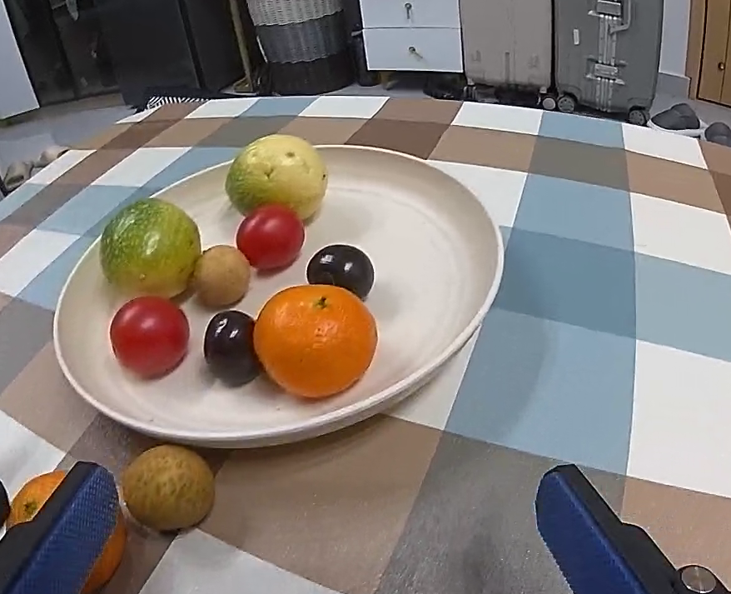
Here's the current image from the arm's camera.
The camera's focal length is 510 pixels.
**Locate a loose longan and estimate the distance from the camera (cm).**
(166,487), 13.9 cm

**the depth at point (578,391)? Give it in cm.**
18.2

**Can the camera see the cream plate right now?**
yes

